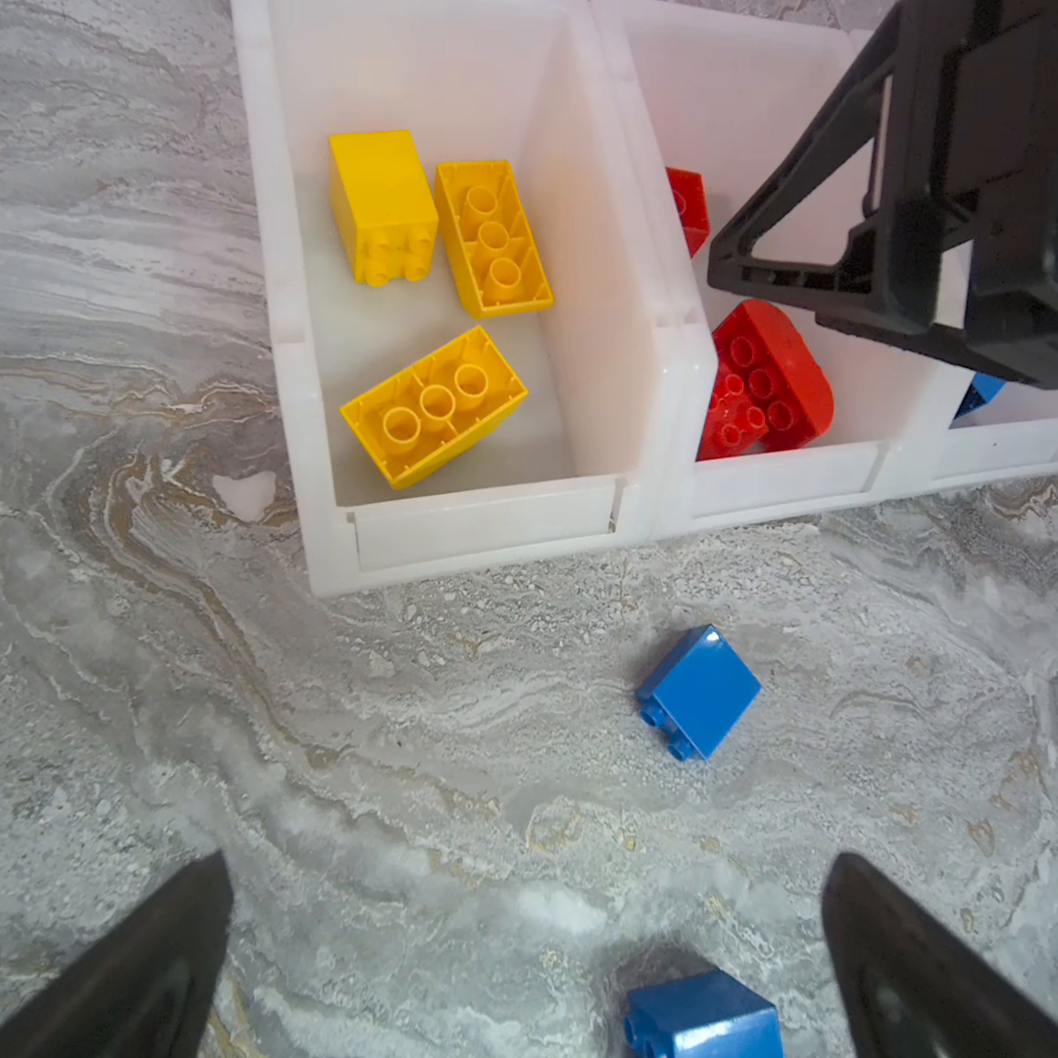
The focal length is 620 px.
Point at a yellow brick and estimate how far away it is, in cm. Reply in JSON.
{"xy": [383, 207], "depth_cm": 22.9}
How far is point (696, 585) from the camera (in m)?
0.266
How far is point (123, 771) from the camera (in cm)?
19.4
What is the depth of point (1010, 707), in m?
0.297
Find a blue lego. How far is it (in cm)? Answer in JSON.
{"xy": [700, 690], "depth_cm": 23.8}
